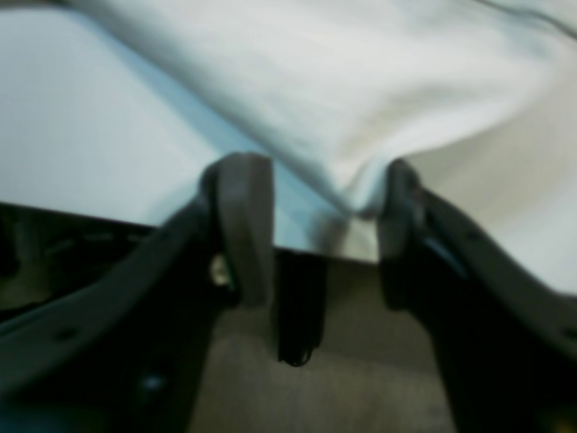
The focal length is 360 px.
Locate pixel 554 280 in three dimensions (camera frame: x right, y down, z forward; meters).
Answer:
(0.094, 0.023, 0.119)

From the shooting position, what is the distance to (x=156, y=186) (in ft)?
0.516

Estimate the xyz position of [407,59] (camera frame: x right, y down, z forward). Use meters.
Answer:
(0.037, -0.049, 0.109)

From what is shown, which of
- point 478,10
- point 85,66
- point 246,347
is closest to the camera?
point 478,10

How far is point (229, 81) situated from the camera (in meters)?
0.120

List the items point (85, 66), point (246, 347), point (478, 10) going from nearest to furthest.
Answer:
point (478, 10), point (85, 66), point (246, 347)

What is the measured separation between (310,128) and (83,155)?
0.356ft

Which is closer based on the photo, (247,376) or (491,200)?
(491,200)

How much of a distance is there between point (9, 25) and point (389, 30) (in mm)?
161

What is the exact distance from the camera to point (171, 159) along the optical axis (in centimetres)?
15.4

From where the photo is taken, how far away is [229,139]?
14.3cm

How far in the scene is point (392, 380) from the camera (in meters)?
0.898

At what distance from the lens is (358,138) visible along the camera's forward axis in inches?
4.38

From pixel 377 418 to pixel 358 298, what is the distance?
325 mm

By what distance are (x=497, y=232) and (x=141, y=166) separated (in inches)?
5.58

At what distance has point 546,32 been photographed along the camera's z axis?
0.343 feet

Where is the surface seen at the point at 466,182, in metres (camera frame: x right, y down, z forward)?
(0.059, -0.011, 0.116)

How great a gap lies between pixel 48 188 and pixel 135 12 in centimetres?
9.3

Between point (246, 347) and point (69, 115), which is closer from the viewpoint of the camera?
point (69, 115)

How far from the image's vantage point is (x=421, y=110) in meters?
0.108

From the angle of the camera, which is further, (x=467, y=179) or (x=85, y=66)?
(x=85, y=66)

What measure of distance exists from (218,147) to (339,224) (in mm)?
59

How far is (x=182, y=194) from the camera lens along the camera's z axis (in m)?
0.155
